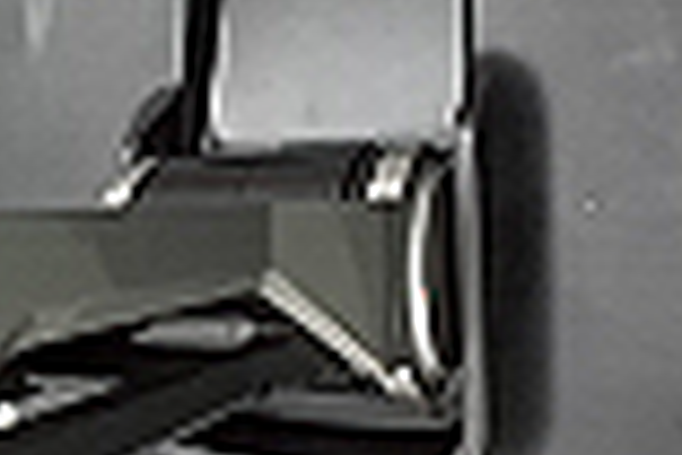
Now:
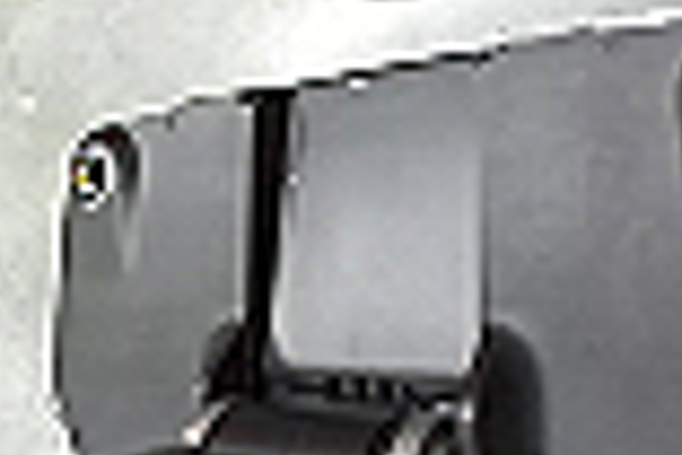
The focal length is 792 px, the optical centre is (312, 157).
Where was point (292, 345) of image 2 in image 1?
[236, 124]
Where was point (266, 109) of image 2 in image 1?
out of view
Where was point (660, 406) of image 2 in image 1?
out of view
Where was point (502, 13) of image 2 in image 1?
out of view
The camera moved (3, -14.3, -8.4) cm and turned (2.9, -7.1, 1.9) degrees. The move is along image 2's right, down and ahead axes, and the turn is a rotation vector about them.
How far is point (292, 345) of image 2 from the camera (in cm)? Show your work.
Match in image 1: (236, 124)
Lens distortion: small
Without the rotation = (236, 124) rotated by (-2.9, 7.1, -1.9) degrees = (334, 165)
Shift in y = 165 − 345 = -180 px
Pixels from centre = 165 − 157 = 8 px
Depth = (focal length × move down − pixels from centre × move ahead) ÷ shift = (792 × (-14.3) − 8 × (-8.4)) ÷ (-180) = (-11325.6 − (-67.2)) ÷ (-180) = -11258.4 ÷ (-180) = 62.5 cm
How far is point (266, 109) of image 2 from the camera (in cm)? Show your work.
Match in image 1: out of view, so can't triangulate
Depth by eye ≈ 66.5 cm
